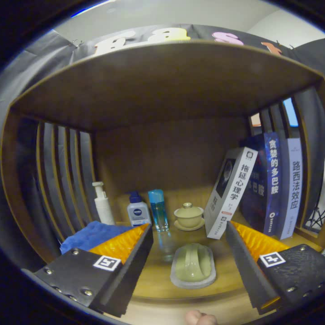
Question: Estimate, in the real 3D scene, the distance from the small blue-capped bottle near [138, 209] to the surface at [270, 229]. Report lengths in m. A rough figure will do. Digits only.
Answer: 0.33

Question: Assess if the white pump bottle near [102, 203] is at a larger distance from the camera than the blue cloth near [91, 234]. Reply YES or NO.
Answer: YES

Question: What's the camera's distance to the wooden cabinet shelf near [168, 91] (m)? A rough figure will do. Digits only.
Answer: 0.24

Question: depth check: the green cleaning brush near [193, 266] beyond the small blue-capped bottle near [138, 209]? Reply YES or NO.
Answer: NO

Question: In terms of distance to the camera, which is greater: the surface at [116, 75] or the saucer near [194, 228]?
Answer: saucer near [194, 228]

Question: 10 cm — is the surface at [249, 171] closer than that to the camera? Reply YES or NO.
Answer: NO

